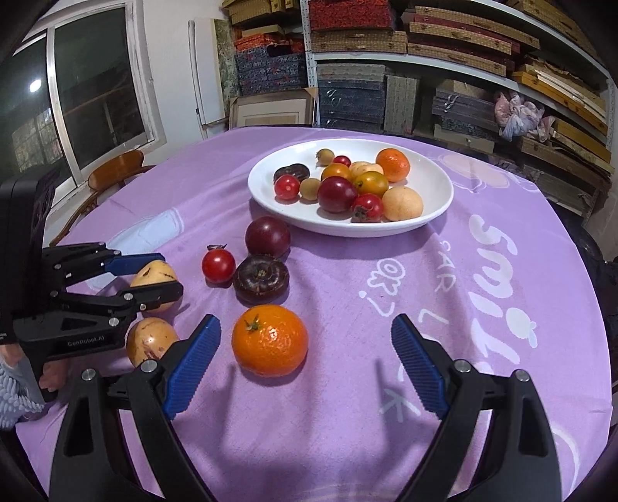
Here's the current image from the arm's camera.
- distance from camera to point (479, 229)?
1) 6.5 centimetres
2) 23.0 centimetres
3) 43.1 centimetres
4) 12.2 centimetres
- 2
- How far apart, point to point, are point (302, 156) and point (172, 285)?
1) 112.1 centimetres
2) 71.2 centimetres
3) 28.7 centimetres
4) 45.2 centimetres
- 3
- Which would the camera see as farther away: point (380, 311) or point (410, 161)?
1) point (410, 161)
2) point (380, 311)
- 1
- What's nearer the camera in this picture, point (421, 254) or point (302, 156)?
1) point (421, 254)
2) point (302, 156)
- 1
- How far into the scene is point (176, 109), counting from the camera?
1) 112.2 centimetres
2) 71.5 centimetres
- 1
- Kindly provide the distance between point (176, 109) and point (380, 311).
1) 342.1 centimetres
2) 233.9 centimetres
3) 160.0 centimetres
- 3
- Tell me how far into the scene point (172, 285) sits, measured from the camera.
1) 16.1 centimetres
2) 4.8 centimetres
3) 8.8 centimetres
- 1
